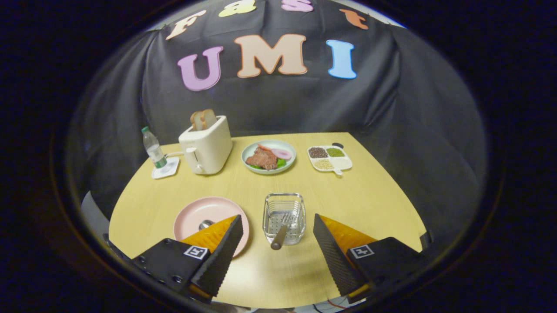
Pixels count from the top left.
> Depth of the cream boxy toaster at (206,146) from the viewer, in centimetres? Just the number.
39.2
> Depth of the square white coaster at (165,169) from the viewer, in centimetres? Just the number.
46.5
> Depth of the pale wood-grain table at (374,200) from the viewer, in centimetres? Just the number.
35.5
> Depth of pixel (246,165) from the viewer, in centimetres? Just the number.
46.9
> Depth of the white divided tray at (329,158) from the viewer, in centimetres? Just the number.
51.5
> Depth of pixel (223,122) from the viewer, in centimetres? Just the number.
48.2
